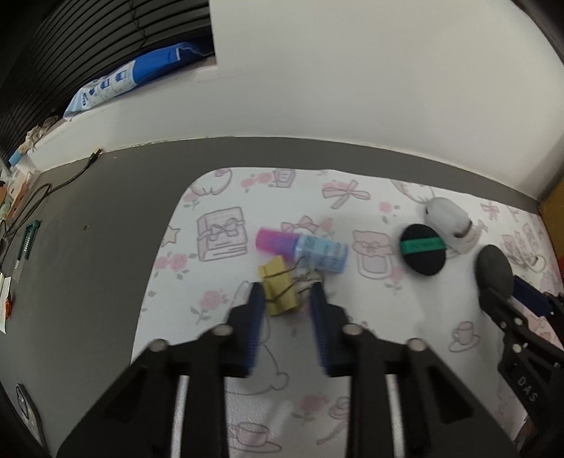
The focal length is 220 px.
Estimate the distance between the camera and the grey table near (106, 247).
~6 inches.

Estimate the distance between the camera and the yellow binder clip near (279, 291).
~5 inches.

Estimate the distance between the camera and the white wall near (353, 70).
~6 inches.

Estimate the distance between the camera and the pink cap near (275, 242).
~5 inches.

